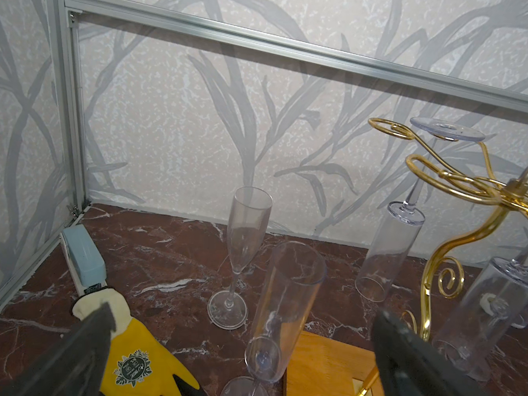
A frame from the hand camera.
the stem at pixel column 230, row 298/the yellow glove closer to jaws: The yellow glove
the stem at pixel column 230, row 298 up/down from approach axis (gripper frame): Down: 29.9 cm
